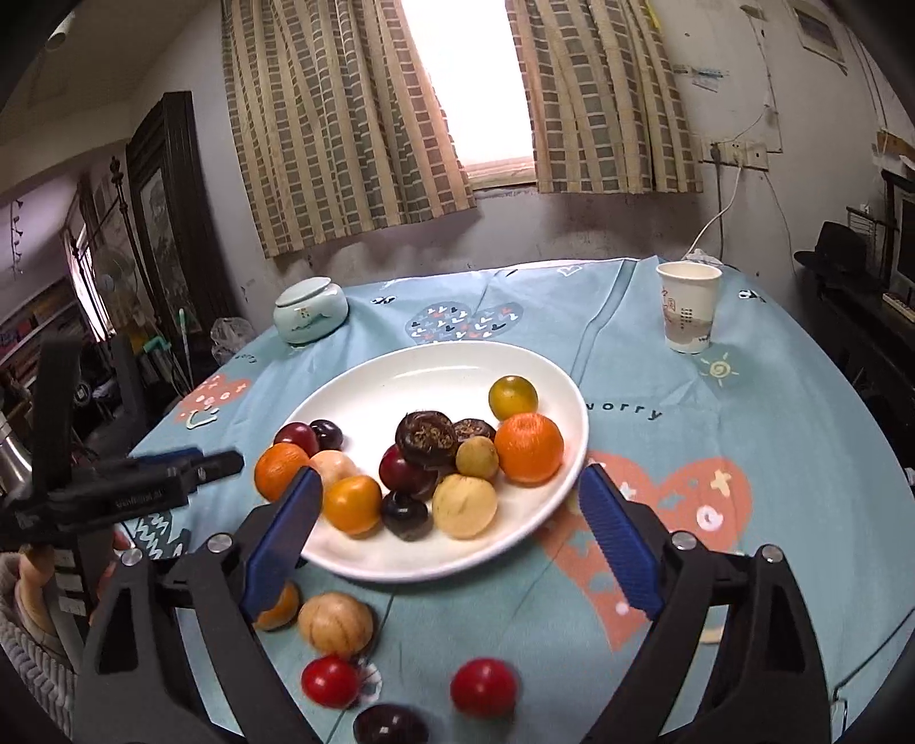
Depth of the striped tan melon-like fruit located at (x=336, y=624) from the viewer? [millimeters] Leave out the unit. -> 138
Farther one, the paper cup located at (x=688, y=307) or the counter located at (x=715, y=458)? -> paper cup
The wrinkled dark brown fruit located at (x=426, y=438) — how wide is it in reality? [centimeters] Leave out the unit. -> 4.0
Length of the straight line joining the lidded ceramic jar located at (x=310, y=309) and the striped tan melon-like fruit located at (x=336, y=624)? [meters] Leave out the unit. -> 0.495
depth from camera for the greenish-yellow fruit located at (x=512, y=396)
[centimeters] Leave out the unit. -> 26.3
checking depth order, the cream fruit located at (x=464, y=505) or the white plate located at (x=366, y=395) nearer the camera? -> cream fruit
